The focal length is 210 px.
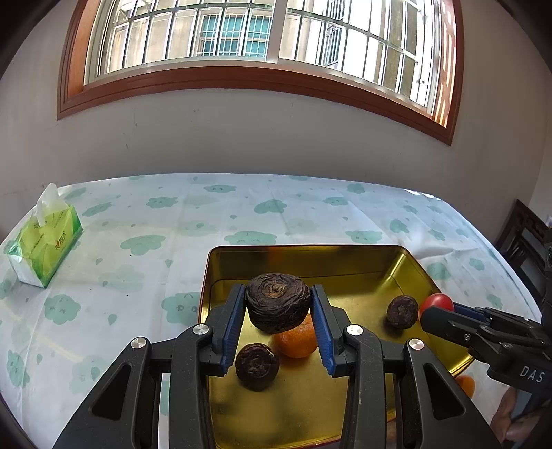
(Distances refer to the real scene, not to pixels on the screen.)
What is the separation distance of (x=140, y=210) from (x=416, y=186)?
0.93 metres

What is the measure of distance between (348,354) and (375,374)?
1.6 centimetres

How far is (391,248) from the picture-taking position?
0.24 metres

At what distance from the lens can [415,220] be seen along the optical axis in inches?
17.13

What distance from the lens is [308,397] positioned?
13.3cm

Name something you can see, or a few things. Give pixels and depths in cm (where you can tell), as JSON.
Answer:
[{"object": "small dark fruit", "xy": [257, 366], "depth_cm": 13.4}, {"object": "green tissue pack", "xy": [45, 241]}, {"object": "big dark wrinkled fruit", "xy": [278, 303], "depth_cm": 10.6}]

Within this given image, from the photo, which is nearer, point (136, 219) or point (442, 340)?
point (442, 340)

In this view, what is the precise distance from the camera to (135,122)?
457 mm

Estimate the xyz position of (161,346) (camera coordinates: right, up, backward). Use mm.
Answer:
(-48, -46, -69)

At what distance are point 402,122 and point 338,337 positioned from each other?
2.529ft

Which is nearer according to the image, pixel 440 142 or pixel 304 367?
pixel 304 367

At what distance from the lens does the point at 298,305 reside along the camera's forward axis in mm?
107

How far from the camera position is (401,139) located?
2.002 feet

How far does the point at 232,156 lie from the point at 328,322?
1.899ft

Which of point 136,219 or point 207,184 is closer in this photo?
point 136,219

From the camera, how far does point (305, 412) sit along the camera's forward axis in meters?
0.12

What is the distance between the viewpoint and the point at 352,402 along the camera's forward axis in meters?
0.05

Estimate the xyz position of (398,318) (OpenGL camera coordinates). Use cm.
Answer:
(12.9, -9.0, -18.6)
